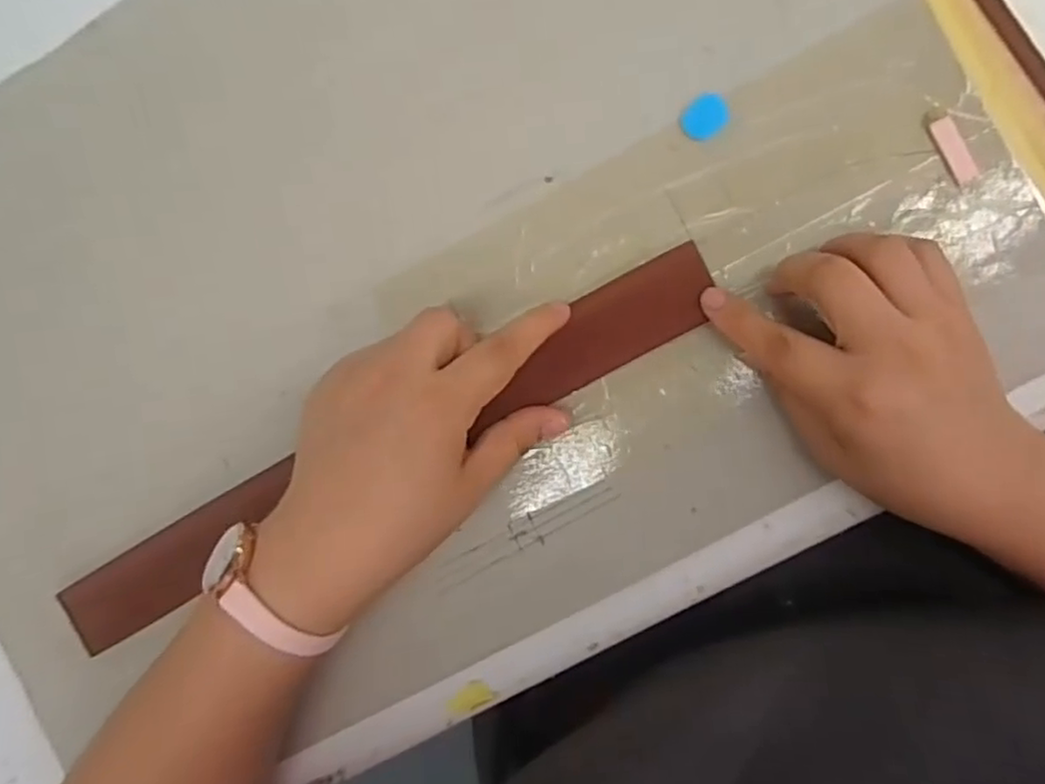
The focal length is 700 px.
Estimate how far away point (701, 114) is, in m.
0.314
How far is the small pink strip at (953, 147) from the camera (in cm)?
30.6
